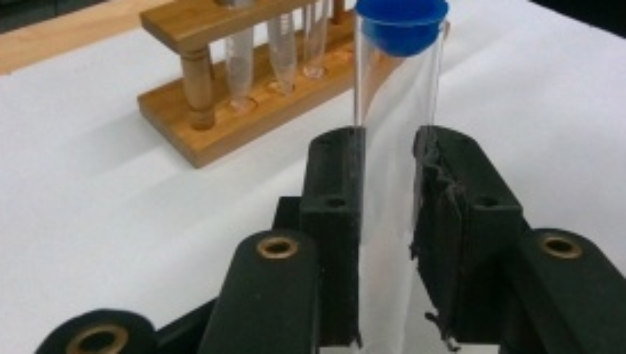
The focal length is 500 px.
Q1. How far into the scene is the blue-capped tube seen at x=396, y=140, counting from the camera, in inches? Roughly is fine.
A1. Roughly 3 inches from the viewpoint.

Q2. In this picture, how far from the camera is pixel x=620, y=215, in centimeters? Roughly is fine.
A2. 27 centimeters or so.

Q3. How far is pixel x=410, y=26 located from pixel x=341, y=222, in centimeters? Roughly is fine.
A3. I'd say 3 centimeters.

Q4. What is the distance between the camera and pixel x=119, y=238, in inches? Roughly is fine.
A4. Its depth is about 10 inches.

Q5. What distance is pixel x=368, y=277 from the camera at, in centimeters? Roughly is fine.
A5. 9 centimeters, roughly.

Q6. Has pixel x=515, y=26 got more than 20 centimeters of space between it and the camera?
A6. yes

